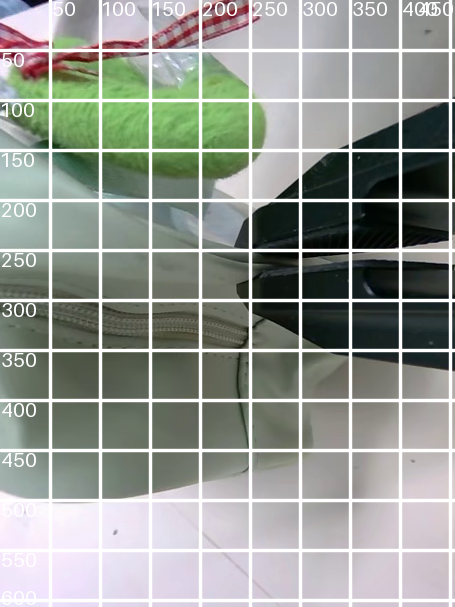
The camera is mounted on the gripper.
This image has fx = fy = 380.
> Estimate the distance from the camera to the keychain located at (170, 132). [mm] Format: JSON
{"answer_mm": 69}
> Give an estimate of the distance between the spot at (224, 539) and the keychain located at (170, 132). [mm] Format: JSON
{"answer_mm": 224}
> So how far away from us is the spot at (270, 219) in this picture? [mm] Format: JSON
{"answer_mm": 72}
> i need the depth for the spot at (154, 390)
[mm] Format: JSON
{"answer_mm": 104}
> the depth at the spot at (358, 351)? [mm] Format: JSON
{"answer_mm": 62}
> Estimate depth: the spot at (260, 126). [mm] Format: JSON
{"answer_mm": 71}
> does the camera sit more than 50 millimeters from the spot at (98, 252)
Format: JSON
{"answer": true}
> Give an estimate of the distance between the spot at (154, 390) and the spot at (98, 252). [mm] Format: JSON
{"answer_mm": 46}
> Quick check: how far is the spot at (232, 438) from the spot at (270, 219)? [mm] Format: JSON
{"answer_mm": 78}
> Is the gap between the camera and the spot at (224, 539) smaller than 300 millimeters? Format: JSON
{"answer": true}
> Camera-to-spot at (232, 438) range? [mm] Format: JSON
{"answer_mm": 122}
